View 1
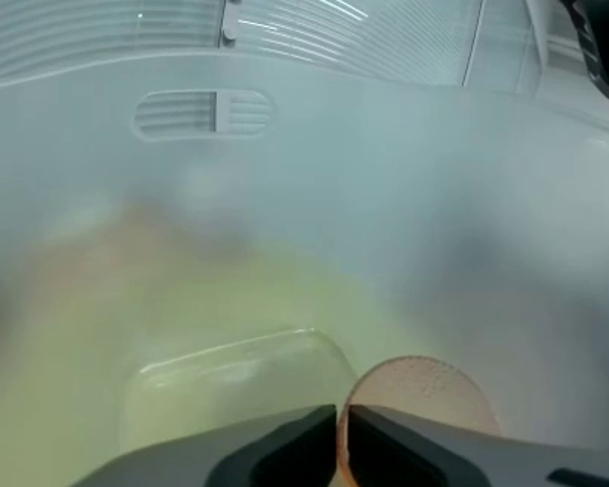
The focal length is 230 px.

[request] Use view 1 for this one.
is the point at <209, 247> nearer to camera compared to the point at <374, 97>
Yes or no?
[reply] yes
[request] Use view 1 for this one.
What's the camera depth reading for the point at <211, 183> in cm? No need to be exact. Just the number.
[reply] 51
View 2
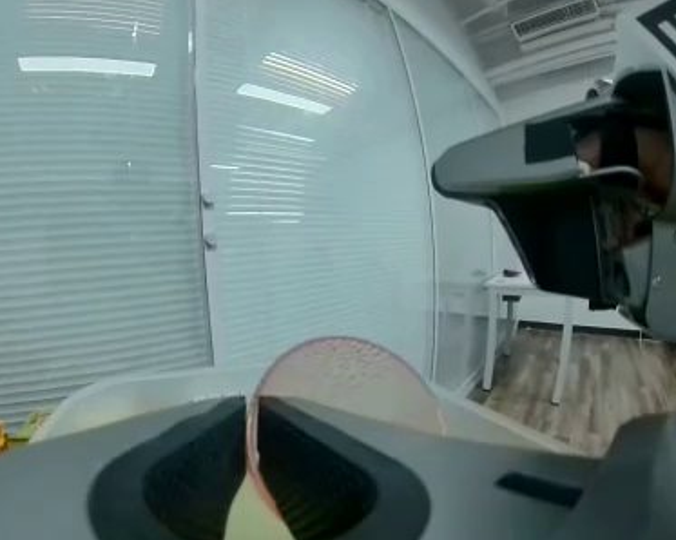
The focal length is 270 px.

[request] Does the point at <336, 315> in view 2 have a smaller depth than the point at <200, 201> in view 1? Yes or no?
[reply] no
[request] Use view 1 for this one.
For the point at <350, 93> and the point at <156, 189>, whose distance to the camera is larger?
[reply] point at <350, 93>
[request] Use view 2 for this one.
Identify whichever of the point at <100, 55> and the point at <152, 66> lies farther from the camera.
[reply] point at <152, 66>
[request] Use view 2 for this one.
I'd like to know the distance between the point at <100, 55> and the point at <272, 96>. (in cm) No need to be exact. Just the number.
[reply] 44
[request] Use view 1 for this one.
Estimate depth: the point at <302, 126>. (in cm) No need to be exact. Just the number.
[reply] 58
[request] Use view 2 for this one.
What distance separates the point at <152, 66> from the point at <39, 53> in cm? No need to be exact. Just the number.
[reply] 25
